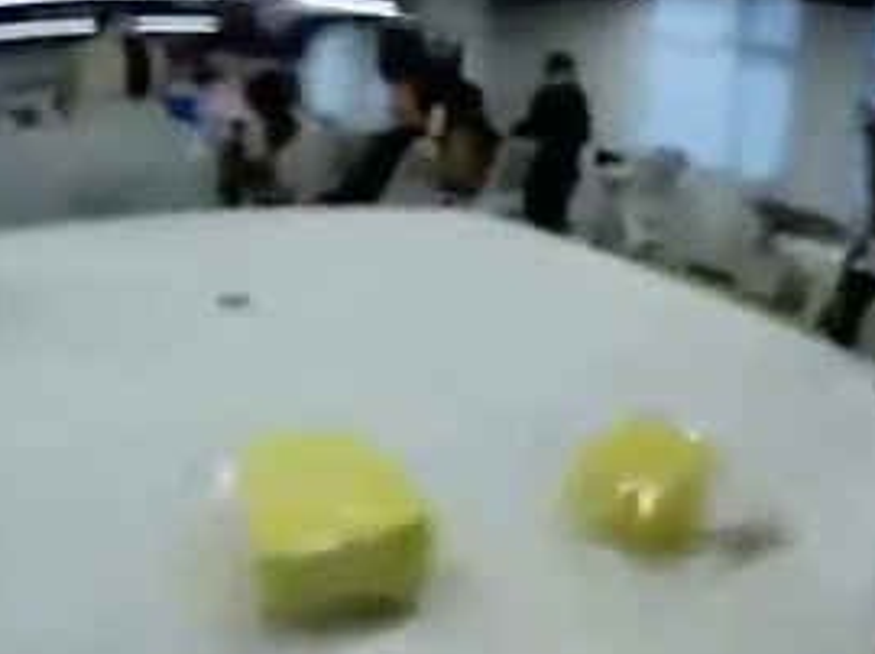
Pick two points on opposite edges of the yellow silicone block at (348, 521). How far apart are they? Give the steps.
Actual size ≈ 7.1 cm
Opposite edges: (249, 535), (429, 511)
Size in the image = sqrt((429 - 249)^2 + (535 - 511)^2) = 182 px
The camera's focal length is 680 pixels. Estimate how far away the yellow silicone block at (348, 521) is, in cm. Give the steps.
Distance from the camera = focal length * actual size / size in the image = 680 * 7.1 / 182 = 26.5 cm
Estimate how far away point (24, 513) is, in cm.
30.6
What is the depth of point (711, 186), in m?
4.15
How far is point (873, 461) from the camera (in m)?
0.44
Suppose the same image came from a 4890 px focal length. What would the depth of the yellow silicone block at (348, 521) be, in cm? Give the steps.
Distance from the camera = focal length * actual size / size in the image = 4890 * 7.1 / 182 = 190.8 cm
